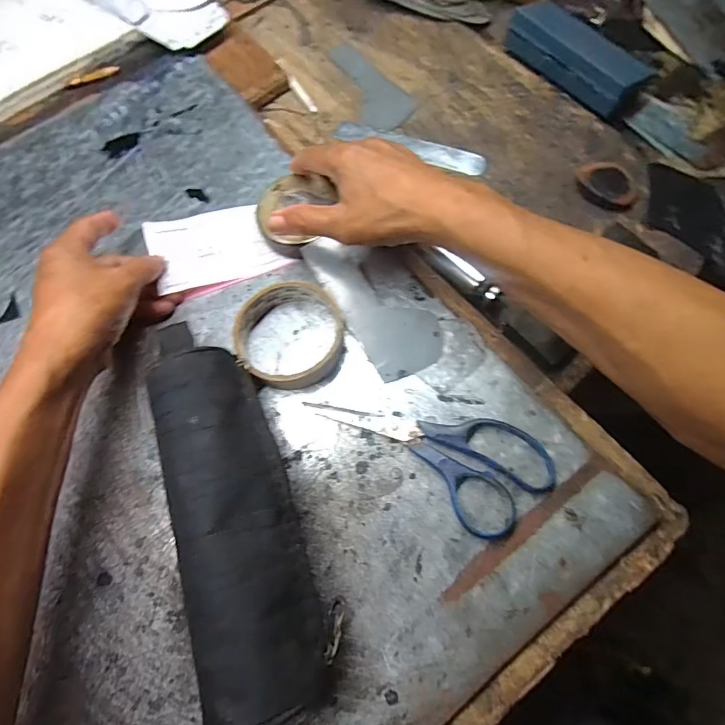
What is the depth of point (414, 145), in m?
0.445
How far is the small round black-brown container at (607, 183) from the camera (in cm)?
41.5
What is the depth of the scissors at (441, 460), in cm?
31.0
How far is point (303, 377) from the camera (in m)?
0.325
